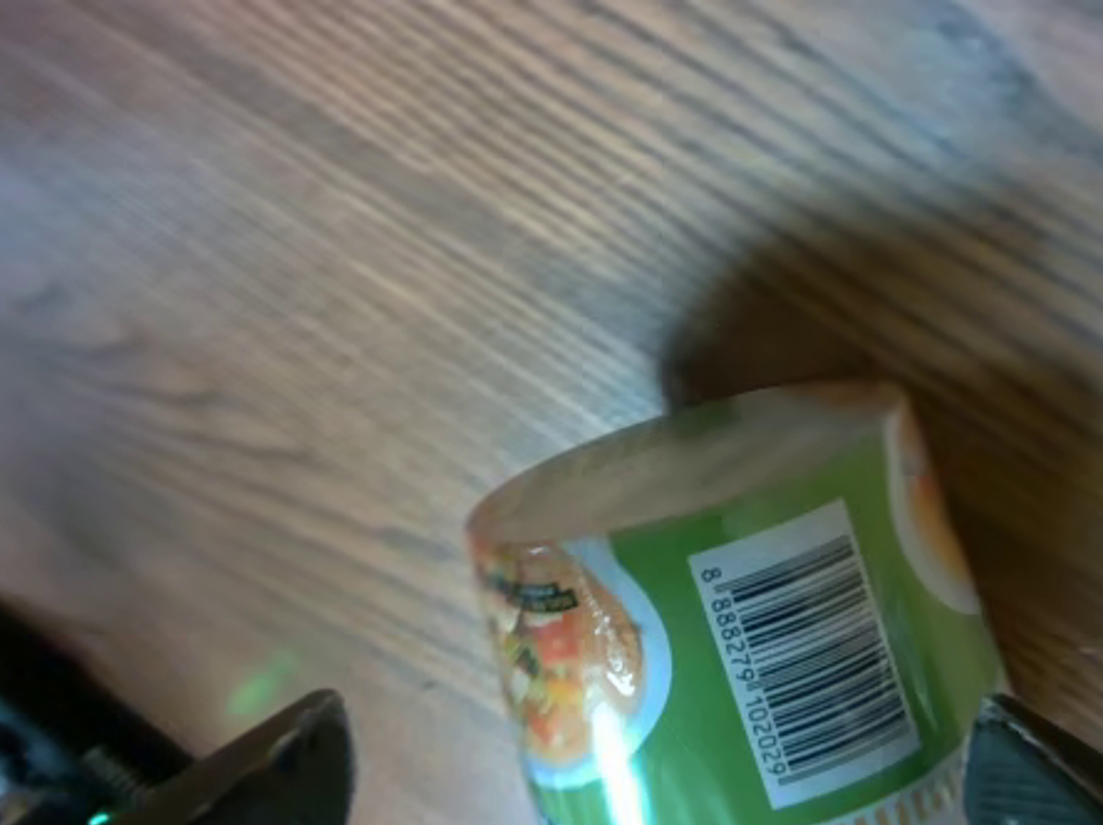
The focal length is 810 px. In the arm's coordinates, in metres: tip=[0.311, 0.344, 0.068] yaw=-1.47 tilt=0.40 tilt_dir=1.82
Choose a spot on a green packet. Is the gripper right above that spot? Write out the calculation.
Green packet: pixel (747, 655)
Spot straight below the gripper: (670, 703)
Error right in the image ≈ 0.008 m
Error up in the image ≈ 0.006 m
Image right, in the arm's axes = (cos(yaw), sin(yaw)) = (cos(-1.47), sin(-1.47)) = (0.101, -0.995)
Image up, in the arm's axes = (-sin(yaw), cos(yaw)) = (0.995, 0.101)
Move = error right · image right + error up · image up = 0.008 · (0.101, -0.995) + 0.006 · (0.995, 0.101) = (0.007, -0.007) m
New position = tip + move = (0.311, 0.344) + (0.007, -0.007) = (0.318, 0.337) m
Distance to move = √(0.007² + (-0.007)²) = 0.010 m
Lined up (within 0.02 m)? 0.010 < 0.02, so yes
